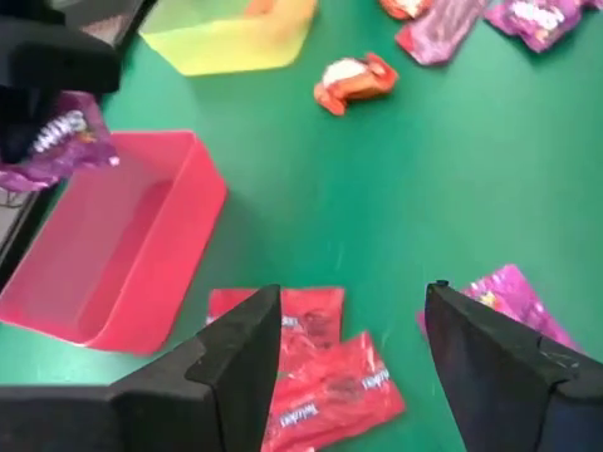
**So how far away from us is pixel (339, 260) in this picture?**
roughly 30.6 cm

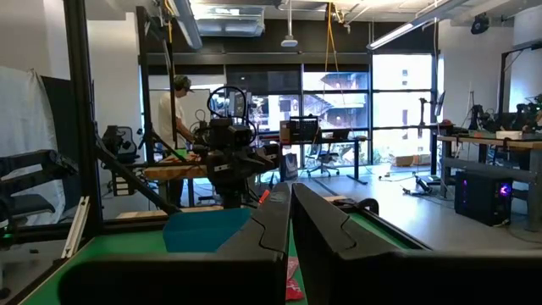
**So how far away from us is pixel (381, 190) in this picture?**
roughly 395.2 cm

